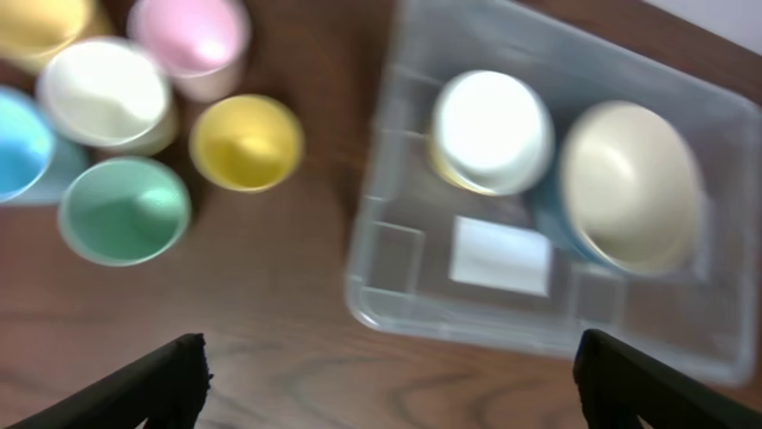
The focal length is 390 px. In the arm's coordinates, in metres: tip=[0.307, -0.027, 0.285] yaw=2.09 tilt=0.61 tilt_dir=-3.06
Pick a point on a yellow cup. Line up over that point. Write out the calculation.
Yellow cup: pixel (247, 136)
Where the gripper would land: (294, 275)
Error right in the picture ≈ -0.049 m
Error up in the picture ≈ 0.129 m
Picture right, in the arm's axes = (cos(yaw), sin(yaw)) = (cos(2.09), sin(2.09)) = (-0.496, 0.868)
Picture up, in the arm's axes = (-sin(yaw), cos(yaw)) = (-0.868, -0.496)
Move = error right × picture right + error up × picture up = -0.049 × (-0.496, 0.868) + 0.129 × (-0.868, -0.496) = (-0.088, -0.107) m
Target = tip + move = (0.307, -0.027) + (-0.088, -0.107) = (0.219, -0.134) m
Distance to move = √((-0.088)² + (-0.107)²) = 0.139 m
Lined up already (within 0.02 m)? 0.139 ≥ 0.02, so no
